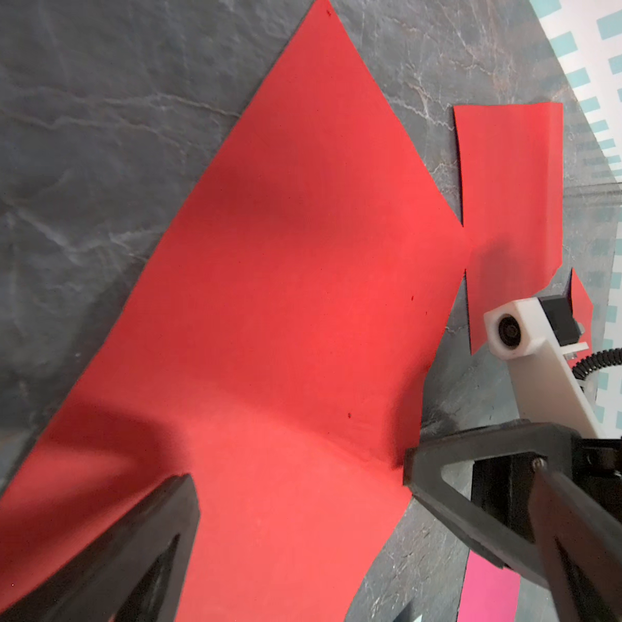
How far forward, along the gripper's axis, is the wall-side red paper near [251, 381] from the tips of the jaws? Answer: Approximately 3.3 cm.
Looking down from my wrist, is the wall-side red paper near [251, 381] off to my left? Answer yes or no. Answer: Yes.
